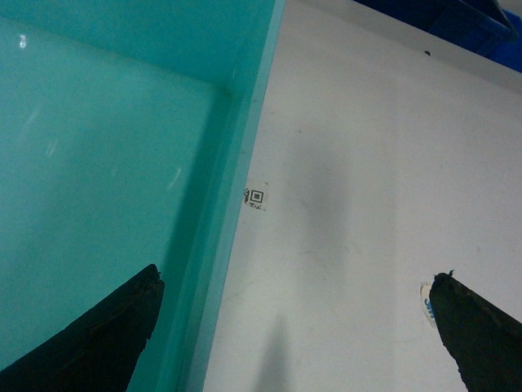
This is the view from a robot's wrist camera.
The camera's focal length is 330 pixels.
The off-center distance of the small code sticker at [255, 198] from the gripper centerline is 2 cm left.
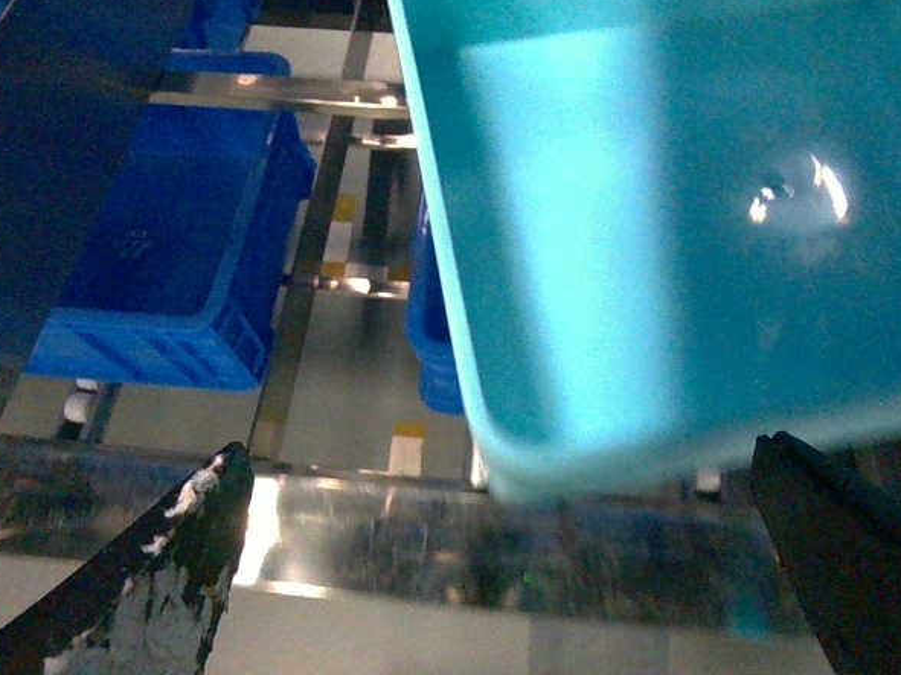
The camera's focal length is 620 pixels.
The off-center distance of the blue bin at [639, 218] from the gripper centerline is 7 cm right.
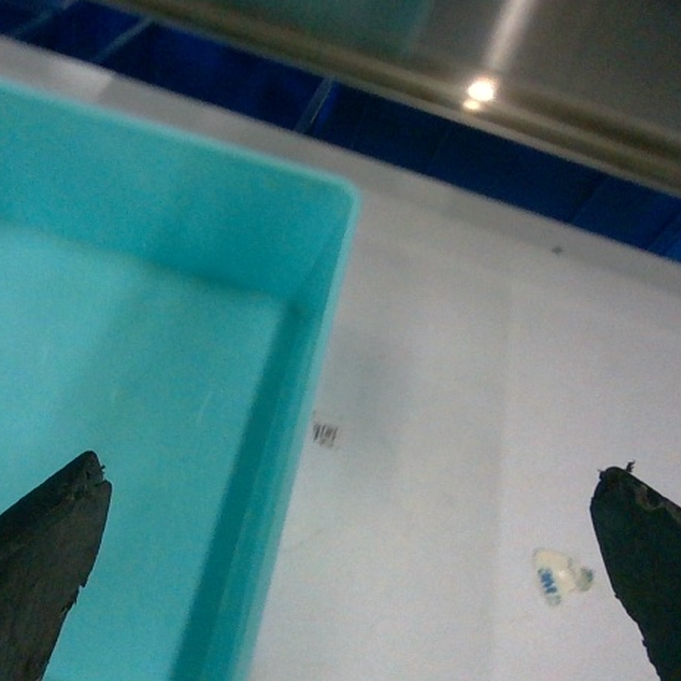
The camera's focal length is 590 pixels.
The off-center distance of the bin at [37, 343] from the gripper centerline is 16 cm left.
